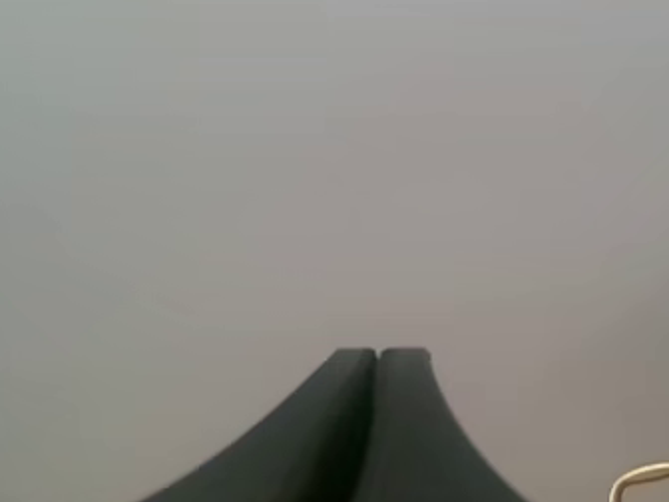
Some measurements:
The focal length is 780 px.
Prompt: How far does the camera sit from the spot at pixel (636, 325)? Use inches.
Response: About 18.2 inches

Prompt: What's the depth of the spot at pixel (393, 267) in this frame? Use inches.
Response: About 19.1 inches

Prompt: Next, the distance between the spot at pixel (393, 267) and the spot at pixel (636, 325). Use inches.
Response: About 6.1 inches

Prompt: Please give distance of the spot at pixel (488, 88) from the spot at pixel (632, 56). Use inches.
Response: About 3.4 inches

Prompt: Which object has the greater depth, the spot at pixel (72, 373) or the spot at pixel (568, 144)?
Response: The spot at pixel (72, 373)

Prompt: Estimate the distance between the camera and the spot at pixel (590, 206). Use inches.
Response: About 17.7 inches

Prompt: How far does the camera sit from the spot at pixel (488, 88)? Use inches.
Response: About 17.5 inches

